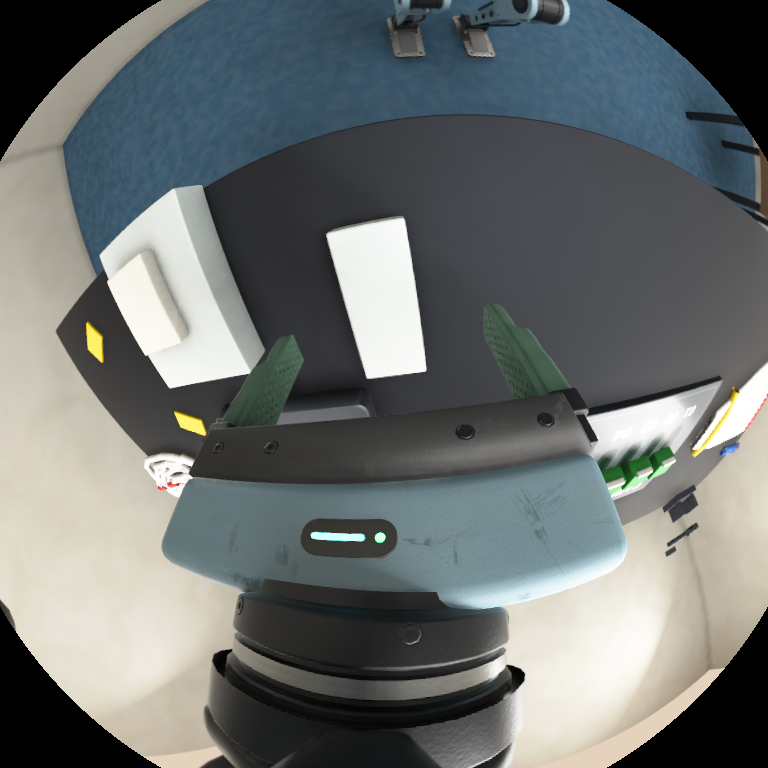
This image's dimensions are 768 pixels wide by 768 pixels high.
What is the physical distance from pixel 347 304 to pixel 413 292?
4.6 cm

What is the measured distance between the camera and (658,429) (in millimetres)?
273

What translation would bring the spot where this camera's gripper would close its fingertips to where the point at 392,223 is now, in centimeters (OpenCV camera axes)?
(0.3, -6.8, -0.8)

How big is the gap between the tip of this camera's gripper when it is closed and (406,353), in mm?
56

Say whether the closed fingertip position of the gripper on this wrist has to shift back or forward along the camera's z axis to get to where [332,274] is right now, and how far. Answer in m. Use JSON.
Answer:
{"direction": "forward", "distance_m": 0.034}

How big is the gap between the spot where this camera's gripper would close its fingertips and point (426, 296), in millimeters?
64

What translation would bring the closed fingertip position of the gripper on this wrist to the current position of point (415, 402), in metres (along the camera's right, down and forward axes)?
(0.029, 0.048, 0.114)

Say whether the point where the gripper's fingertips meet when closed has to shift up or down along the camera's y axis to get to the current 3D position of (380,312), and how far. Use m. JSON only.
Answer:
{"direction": "up", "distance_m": 0.021}

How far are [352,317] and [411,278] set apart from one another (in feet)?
0.164

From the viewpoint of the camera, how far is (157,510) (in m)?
1.106

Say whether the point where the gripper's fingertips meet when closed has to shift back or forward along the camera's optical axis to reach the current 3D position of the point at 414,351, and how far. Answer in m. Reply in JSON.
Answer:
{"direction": "forward", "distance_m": 0.052}

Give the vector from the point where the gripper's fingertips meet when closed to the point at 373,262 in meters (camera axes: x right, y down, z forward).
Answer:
(-0.009, -0.048, 0.009)

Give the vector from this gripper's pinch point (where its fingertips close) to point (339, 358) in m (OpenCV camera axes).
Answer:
(-0.041, 0.007, 0.083)

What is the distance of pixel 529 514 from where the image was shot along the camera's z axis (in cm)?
4.0

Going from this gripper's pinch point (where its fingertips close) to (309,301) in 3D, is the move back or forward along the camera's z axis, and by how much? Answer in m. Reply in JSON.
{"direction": "forward", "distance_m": 0.048}

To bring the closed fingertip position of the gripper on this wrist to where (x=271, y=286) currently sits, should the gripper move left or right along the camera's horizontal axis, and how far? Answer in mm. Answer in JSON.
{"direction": "left", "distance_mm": 91}

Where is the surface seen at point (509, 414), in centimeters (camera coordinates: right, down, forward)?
(3.1, 0.7, 6.0)

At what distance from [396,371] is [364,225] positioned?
0.115 m

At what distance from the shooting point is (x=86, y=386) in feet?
2.521

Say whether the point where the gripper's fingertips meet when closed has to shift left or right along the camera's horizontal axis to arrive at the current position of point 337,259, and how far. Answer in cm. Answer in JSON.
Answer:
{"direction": "left", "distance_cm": 3.2}
